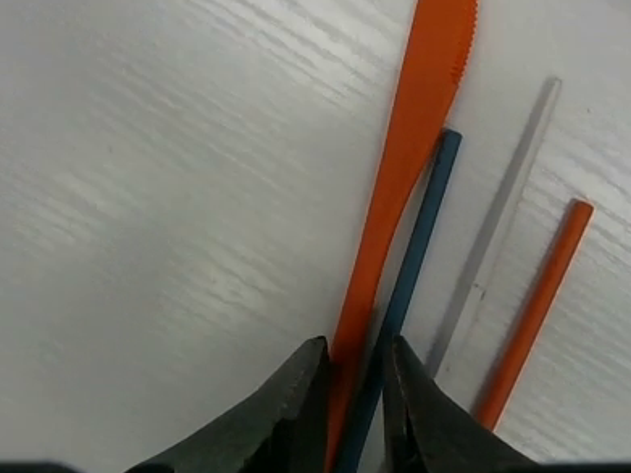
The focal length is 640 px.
Input: Where the thin orange chopstick at pixel (539, 291) is the reference, is the thin dark-blue chopstick at pixel (410, 254) right or left of it in the photo?
Output: Left
Input: Tell me if the gripper is on the right or left side of the flat orange plastic knife at pixel (415, 117) as shown in the photo.
Output: Left
Input: If the robot picked up the thin orange chopstick at pixel (539, 291), which way would it have to carry it in the image to reach the flat orange plastic knife at pixel (415, 117), down or up?
Output: Up
Input: Considering only the image's vertical axis, to reach the thin dark-blue chopstick at pixel (410, 254), which way does the flat orange plastic knife at pixel (415, 117) need to move?
Output: Down
